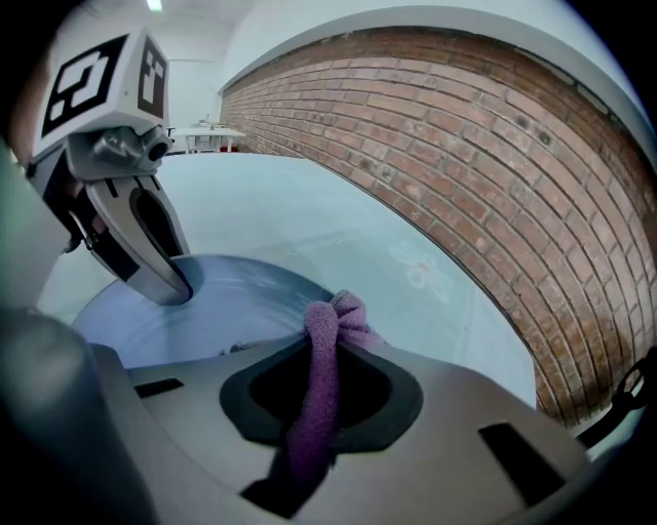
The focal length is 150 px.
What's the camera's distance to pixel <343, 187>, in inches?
19.3 in
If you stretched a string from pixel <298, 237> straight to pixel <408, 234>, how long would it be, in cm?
29.7 cm
